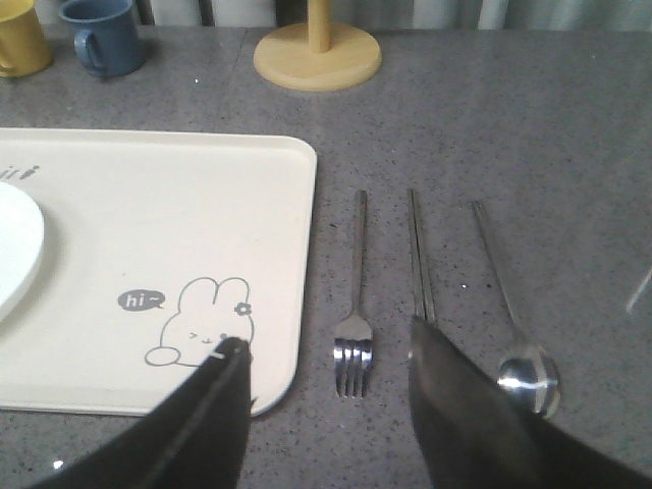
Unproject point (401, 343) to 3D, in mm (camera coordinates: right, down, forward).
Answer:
(51, 72, 325)

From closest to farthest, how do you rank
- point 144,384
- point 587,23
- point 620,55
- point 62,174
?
1. point 144,384
2. point 62,174
3. point 620,55
4. point 587,23

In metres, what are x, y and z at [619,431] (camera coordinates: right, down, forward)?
(0.168, 0.112, 0.286)

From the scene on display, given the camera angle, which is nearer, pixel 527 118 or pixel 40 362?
pixel 40 362

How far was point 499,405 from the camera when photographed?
0.264 ft

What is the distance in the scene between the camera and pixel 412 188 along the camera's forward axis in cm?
42.8

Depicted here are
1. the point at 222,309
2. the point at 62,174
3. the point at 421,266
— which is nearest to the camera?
the point at 222,309

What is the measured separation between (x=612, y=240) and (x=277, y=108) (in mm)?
327

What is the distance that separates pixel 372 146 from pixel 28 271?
0.298 metres

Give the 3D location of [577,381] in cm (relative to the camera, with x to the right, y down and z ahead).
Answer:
(15.4, 9.0, 30.7)

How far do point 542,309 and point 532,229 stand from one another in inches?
3.01

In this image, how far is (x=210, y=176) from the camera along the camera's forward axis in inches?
17.27

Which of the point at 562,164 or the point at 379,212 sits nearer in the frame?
the point at 379,212

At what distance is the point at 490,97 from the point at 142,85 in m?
0.373

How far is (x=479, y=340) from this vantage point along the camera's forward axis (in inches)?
12.85

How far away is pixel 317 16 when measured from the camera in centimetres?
55.5

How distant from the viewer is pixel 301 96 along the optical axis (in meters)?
0.534

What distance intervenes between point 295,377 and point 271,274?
82 mm

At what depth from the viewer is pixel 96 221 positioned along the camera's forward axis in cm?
40.0

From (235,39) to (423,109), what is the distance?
0.866 feet

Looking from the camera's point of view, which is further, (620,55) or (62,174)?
(620,55)

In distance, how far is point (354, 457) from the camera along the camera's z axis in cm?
27.7

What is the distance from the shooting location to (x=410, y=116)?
1.658 ft
